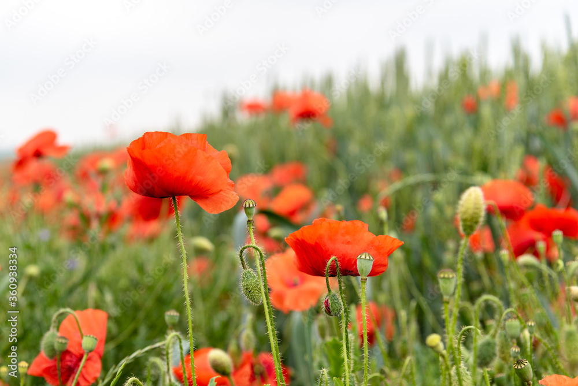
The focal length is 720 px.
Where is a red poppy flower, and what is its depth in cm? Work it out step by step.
Pixel: (339, 246)
Edge pixels: (285, 240), (398, 247)
Size in pixels = √((398 − 285)² + (247 − 240)²) = 113 px
True size ≈ 6.7 cm
Distance = focal length × true size ÷ size in pixels = 720 × 6.7 ÷ 113 = 42.7 cm
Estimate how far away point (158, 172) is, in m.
0.430
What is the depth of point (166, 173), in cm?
43.0
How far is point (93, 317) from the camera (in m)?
0.511
